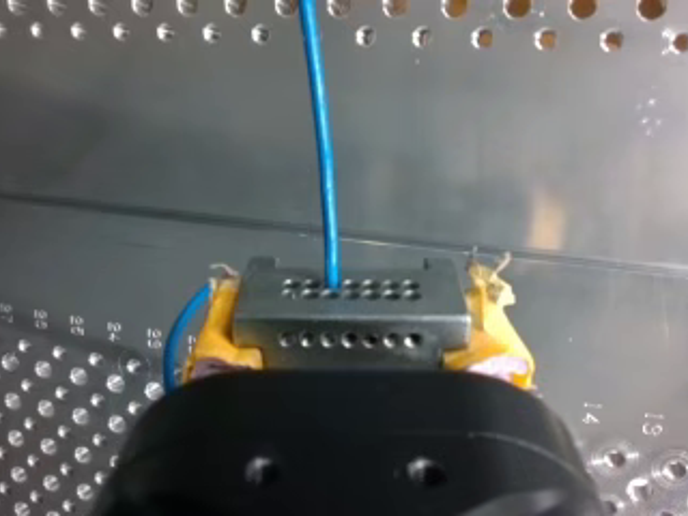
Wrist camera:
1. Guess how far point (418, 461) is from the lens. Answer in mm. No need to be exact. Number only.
76
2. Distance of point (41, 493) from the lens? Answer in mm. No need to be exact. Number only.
337
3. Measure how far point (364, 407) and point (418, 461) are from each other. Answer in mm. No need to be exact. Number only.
11
